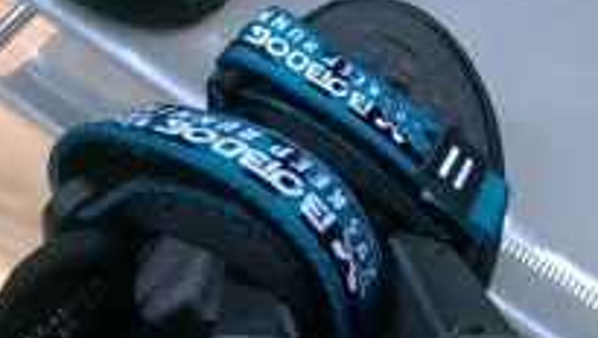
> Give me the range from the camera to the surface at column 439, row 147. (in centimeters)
About 12.1cm.
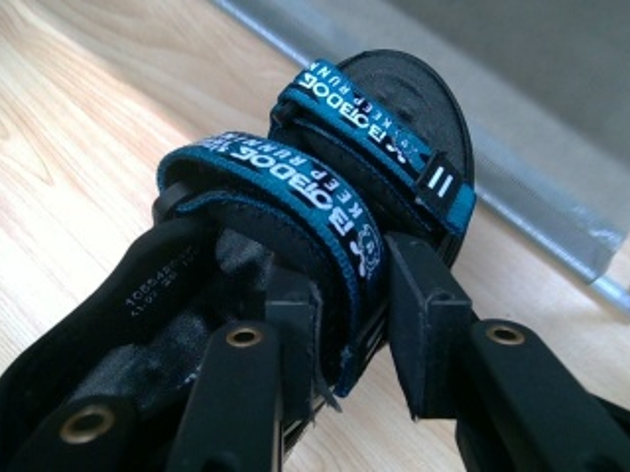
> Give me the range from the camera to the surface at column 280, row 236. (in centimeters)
About 9.0cm.
